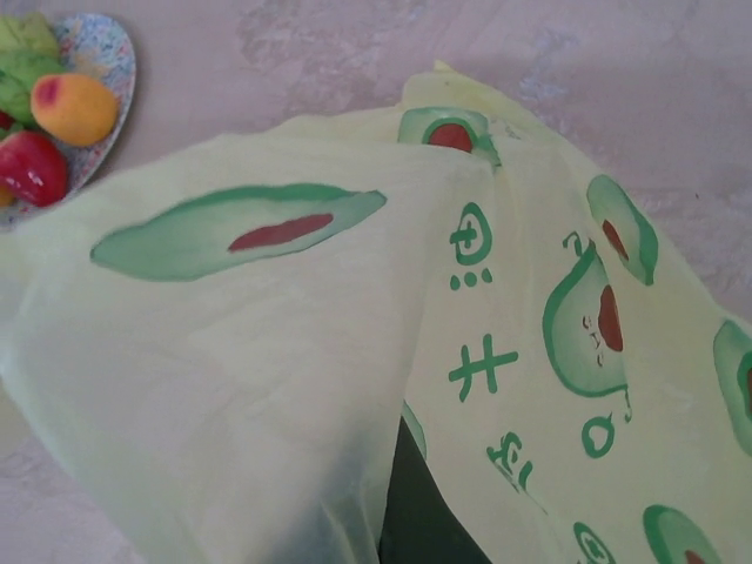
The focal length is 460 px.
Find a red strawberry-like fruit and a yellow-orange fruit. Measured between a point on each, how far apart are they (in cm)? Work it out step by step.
Red strawberry-like fruit: pixel (32, 165), depth ≈ 41.5 cm
Yellow-orange fruit: pixel (74, 106), depth ≈ 40.5 cm
Gap across the image ≈ 6.7 cm
Depth gap = 41.5 - 40.5 = 1.0 cm
Straight-line distance = √(gap across the image² + depth gap²) = √(6.7² + 1.0²) = 6.8 cm
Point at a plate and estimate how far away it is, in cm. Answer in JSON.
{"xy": [95, 44], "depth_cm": 49.8}
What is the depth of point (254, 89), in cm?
40.4
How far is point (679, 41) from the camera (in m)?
0.29
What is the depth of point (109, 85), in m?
0.47
